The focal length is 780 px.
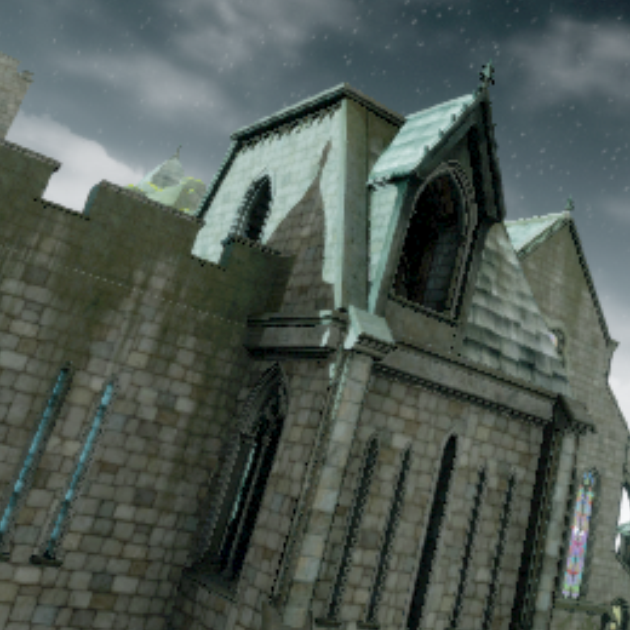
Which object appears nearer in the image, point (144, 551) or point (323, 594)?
point (323, 594)

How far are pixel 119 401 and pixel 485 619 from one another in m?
9.52

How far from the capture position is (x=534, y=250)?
134 ft

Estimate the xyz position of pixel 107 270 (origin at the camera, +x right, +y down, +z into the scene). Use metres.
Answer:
(-4.13, -1.08, 17.72)

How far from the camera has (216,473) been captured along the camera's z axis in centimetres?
1878

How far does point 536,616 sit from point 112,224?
13052mm

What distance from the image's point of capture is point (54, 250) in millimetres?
17216

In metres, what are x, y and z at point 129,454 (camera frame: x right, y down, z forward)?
(-3.59, 2.74, 17.99)

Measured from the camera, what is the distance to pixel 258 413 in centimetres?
1867

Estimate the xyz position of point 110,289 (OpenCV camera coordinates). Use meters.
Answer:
(-4.07, -0.68, 17.75)

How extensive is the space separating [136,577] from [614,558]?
34071 mm

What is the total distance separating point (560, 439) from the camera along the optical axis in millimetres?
19181

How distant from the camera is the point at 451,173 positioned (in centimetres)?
1824

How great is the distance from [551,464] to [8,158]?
13841mm

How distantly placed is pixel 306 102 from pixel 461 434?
963 centimetres

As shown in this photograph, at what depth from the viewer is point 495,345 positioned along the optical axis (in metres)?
18.9

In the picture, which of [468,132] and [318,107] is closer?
[468,132]

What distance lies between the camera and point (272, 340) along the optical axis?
18157 millimetres

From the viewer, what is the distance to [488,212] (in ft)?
59.4

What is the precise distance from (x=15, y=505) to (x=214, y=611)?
14.1 feet

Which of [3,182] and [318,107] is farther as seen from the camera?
[318,107]

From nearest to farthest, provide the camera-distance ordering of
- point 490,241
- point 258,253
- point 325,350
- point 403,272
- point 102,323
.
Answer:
point 325,350 → point 102,323 → point 258,253 → point 490,241 → point 403,272

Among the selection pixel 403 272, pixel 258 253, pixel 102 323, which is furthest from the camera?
pixel 403 272
